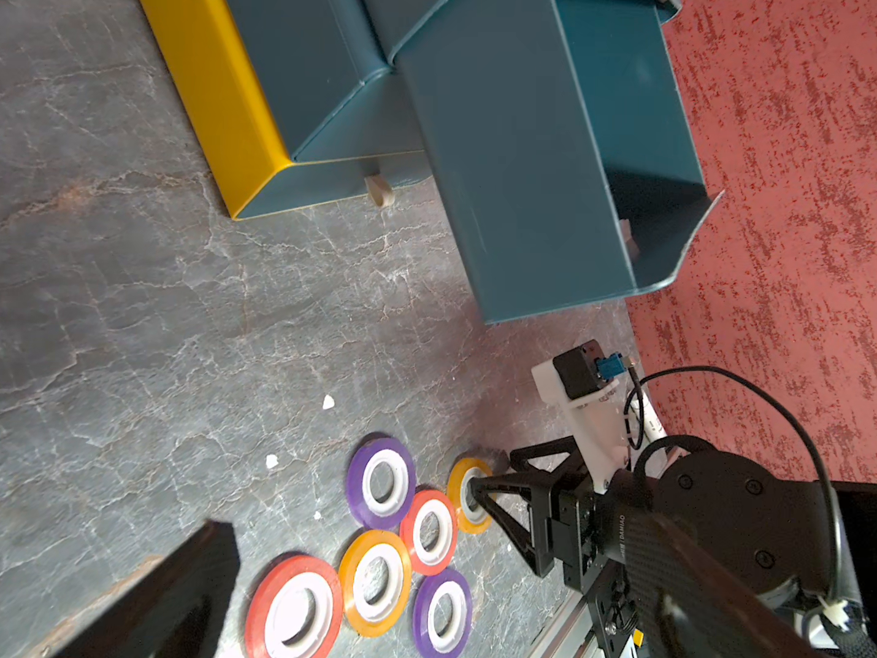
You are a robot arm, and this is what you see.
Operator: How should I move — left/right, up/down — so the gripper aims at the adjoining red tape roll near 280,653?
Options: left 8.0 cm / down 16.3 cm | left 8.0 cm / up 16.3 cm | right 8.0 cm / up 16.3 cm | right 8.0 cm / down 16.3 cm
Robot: left 8.0 cm / down 16.3 cm
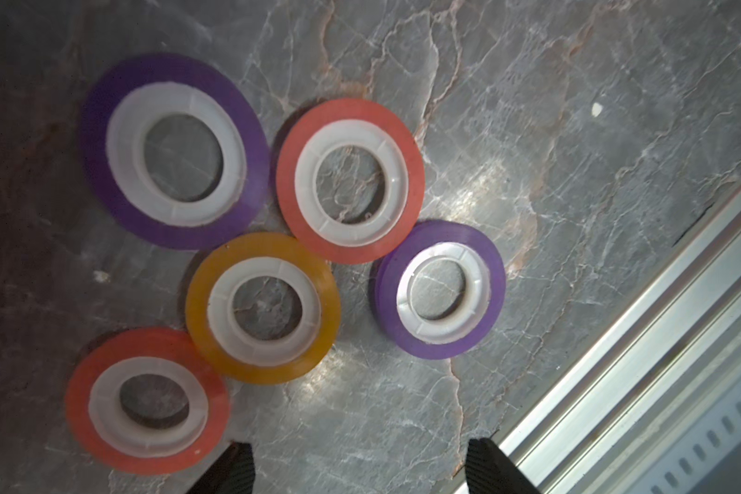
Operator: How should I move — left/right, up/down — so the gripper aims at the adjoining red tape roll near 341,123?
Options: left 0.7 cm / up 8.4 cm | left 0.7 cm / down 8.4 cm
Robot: left 0.7 cm / up 8.4 cm
